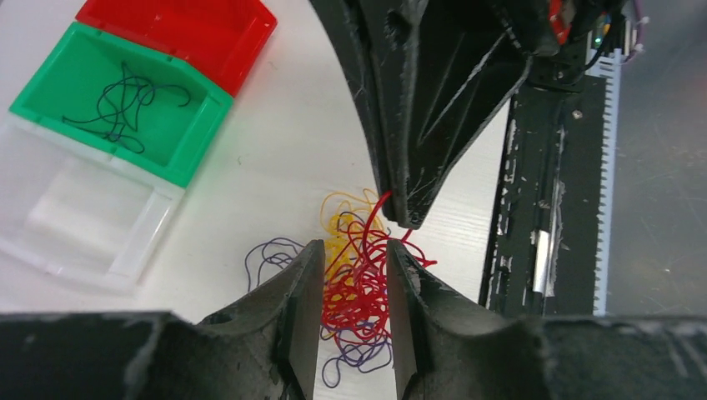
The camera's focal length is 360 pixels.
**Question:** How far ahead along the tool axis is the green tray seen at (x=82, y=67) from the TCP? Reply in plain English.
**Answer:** 11.7 inches in the pointing direction.

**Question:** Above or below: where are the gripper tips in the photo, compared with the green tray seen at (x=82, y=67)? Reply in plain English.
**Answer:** The gripper tips appear below the green tray seen at (x=82, y=67) in the photo.

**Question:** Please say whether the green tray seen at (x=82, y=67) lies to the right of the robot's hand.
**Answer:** No.

